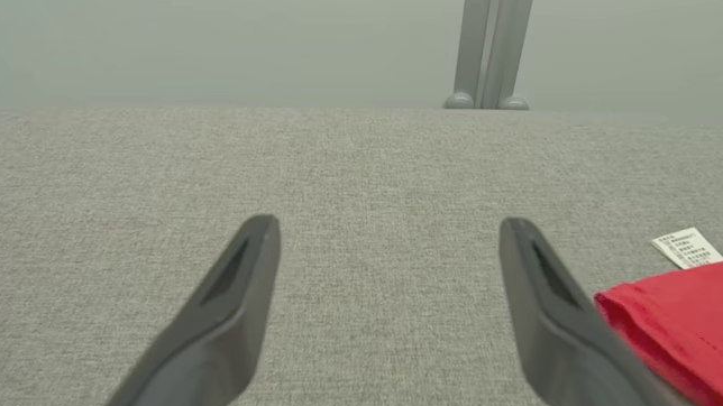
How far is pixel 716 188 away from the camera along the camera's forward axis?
0.299m

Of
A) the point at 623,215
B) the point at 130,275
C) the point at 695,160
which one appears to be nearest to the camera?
the point at 130,275

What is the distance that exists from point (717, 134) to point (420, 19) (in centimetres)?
37.8

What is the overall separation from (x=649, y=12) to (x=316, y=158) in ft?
1.761

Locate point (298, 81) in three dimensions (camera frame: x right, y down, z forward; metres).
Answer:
(-0.080, -0.154, 0.698)

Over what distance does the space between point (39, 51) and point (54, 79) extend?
37mm

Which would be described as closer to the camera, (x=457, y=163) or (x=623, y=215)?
(x=623, y=215)

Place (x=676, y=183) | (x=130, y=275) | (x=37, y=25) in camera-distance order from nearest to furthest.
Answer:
(x=130, y=275) → (x=676, y=183) → (x=37, y=25)

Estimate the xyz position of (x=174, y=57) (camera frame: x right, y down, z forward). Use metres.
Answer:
(-0.228, -0.177, 0.672)

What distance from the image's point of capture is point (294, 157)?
0.318 metres

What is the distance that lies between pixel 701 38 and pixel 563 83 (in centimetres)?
17.3

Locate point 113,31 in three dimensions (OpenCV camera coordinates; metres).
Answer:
(-0.293, -0.203, 0.652)

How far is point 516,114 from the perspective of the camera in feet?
1.282

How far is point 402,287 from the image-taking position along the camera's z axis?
229mm

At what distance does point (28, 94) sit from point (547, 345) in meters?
0.770

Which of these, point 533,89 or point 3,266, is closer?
point 3,266

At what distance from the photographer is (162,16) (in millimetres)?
643

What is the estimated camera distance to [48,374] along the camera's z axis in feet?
0.639

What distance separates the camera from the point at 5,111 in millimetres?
380

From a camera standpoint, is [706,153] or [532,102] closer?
[706,153]

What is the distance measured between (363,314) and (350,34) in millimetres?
512

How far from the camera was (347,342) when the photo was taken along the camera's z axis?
206mm

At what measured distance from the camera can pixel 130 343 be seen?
0.206 m
